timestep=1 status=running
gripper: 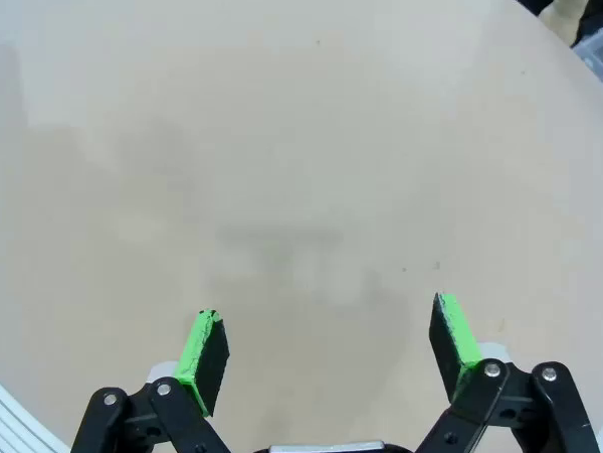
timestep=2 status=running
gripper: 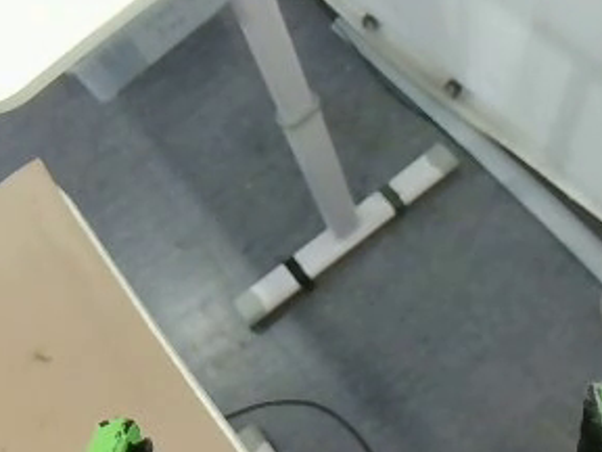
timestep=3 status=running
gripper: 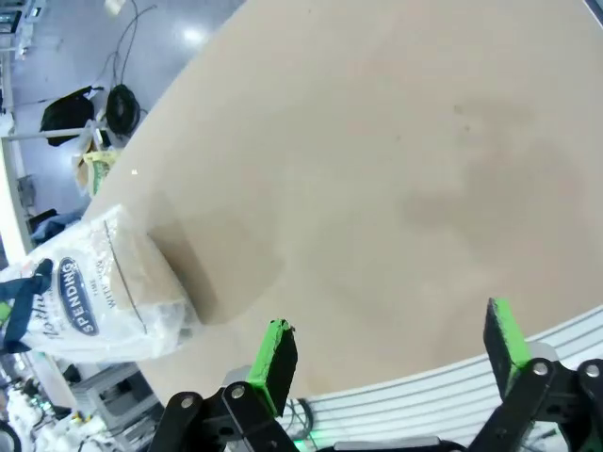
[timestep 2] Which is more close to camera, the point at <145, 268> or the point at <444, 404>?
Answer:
the point at <444, 404>
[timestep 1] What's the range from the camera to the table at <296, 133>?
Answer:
around 11.3 inches
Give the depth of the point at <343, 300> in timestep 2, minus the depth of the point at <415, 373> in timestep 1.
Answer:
45.4 inches
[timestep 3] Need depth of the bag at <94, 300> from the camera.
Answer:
around 17.4 inches
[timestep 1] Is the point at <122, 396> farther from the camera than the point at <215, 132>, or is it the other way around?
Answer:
the point at <215, 132>
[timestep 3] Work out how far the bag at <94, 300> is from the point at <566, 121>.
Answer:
around 27.8 inches
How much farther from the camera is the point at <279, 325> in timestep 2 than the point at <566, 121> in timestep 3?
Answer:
43.4 inches
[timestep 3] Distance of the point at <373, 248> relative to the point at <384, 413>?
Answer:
around 14.4 inches
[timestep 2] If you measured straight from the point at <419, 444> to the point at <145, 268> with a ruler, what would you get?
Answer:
around 25.9 inches
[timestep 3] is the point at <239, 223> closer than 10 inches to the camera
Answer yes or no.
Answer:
no
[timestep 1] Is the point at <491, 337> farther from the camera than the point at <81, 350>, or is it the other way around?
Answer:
the point at <491, 337>
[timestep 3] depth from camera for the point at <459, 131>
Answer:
around 14.6 inches
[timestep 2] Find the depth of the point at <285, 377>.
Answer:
around 54.0 inches
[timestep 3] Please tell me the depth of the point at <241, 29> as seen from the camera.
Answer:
around 17.1 inches
